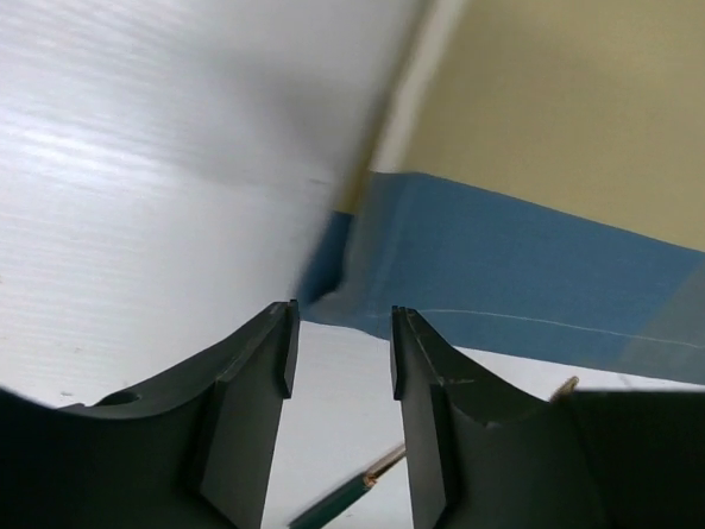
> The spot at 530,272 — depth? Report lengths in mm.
Looks like 219 millimeters.
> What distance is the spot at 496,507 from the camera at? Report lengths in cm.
I'd say 4.9 centimeters.
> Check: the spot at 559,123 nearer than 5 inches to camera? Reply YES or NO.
NO
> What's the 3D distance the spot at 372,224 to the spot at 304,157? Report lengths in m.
~0.039 meters
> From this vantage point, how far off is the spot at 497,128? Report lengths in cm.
17.0 centimeters or so.
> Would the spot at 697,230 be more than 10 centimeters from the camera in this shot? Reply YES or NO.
YES
